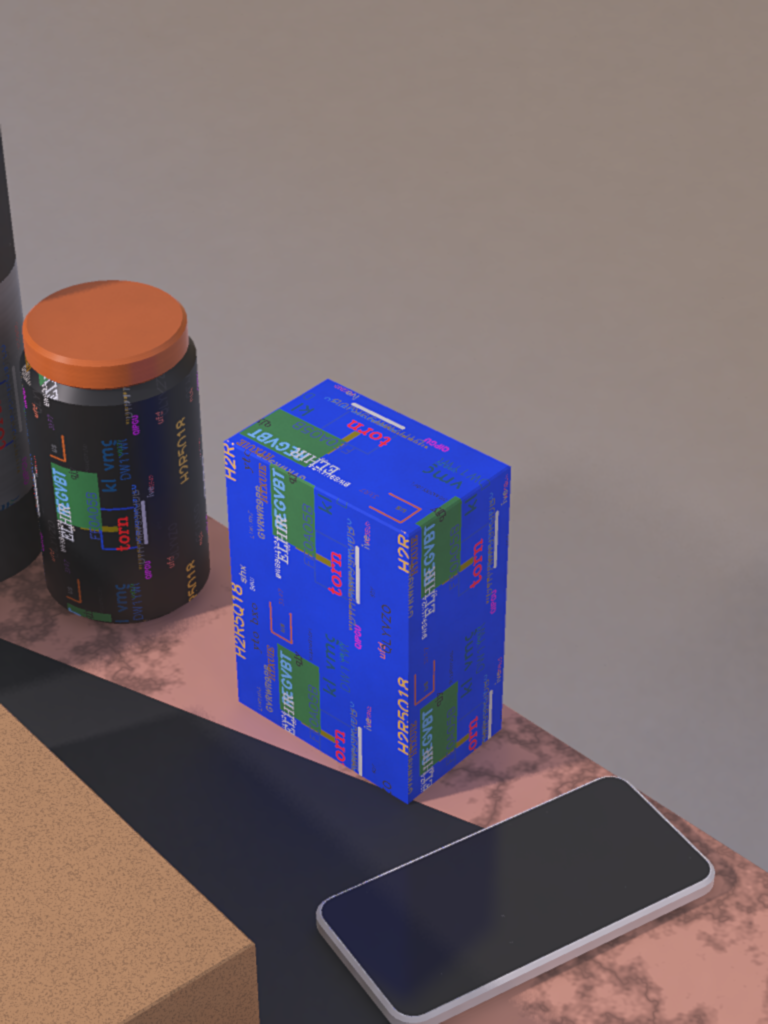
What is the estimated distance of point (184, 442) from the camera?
0.974 metres

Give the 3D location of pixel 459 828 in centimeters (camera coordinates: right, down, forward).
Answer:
(3.2, 13.2, 90.8)

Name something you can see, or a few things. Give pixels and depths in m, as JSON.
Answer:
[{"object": "phone", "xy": [512, 901], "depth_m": 0.863}]

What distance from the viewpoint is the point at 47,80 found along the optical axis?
3.542 meters

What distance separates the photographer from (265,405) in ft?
9.059

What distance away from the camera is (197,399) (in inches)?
38.55

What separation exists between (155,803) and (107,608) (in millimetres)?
120

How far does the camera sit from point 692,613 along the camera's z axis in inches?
95.19

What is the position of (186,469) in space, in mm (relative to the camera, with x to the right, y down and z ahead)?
(-89, -19, 982)

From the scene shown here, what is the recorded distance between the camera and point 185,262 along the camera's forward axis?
10.032 ft

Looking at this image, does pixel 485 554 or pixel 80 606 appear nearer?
pixel 485 554

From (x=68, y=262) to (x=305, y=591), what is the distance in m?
2.233

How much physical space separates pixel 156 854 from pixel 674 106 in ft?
9.320

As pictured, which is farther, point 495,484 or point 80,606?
point 80,606

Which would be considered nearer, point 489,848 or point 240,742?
point 489,848

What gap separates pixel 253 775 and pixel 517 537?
1.615 m

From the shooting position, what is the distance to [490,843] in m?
0.889

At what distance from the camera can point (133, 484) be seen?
0.966 m
